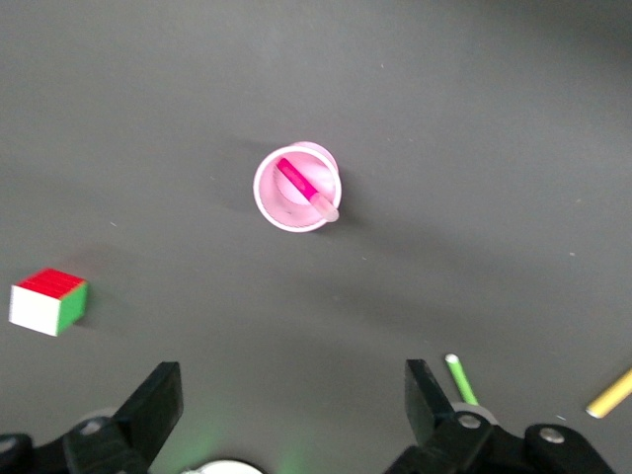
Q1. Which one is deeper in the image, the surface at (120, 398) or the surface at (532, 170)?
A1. surface at (120, 398)

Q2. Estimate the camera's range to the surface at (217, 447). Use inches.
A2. 25.0

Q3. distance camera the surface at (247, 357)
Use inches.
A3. 22.7

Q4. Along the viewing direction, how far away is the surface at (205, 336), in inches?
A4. 22.3

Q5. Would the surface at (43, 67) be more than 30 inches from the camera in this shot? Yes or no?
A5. no

